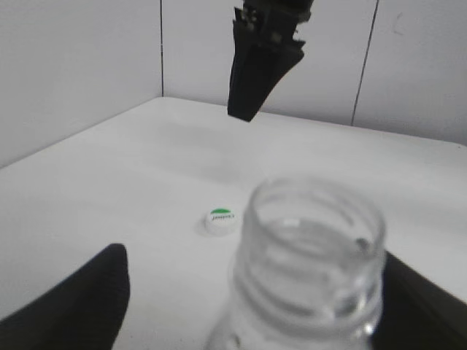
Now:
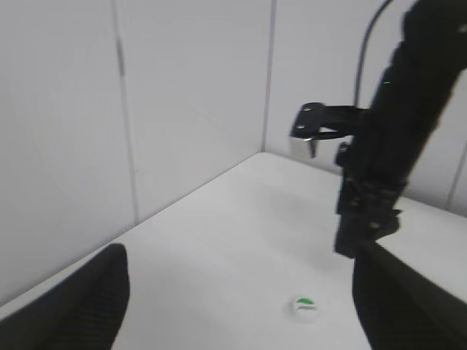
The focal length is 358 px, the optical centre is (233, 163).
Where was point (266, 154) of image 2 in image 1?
[166, 98]
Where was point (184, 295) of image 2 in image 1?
[62, 230]
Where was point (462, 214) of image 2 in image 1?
[368, 129]
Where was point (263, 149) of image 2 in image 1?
[162, 95]
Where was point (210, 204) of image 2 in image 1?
[98, 142]
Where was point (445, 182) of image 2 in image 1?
[349, 98]
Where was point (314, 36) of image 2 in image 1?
out of view
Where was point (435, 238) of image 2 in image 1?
[348, 146]
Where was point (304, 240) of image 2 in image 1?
[215, 161]
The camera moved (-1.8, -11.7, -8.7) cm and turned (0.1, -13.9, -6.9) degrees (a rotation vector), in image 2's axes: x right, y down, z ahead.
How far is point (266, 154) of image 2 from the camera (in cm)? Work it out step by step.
Same point in image 1: (166, 98)
Lens distortion: small
Without the rotation = (166, 98) rotated by (-0.1, 13.9, 6.9) degrees = (262, 97)
Disparity in y = 97 - 154 = -57 px
Pixels from centre = 97 - 163 = -66 px
Depth = (focal length * move down - pixels from centre * move ahead) / disparity = (358 * (-11.7) - (-66) * (-8.7)) / (-57) = (-4188.6 - 574.2) / (-57) = -4762.8 / (-57) = 83.6 cm
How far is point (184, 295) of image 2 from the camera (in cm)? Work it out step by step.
Same point in image 1: (62, 230)
Lens distortion: small
Without the rotation = (62, 230) rotated by (-0.1, 13.9, 6.9) degrees = (153, 211)
Disparity in y = 211 - 295 = -84 px
Pixels from centre = 211 - 163 = 48 px
Depth = (focal length * move down - pixels from centre * move ahead) / disparity = (358 * (-11.7) - 48 * (-8.7)) / (-84) = (-4188.6 - (-417.6)) / (-84) = -3771 / (-84) = 44.9 cm
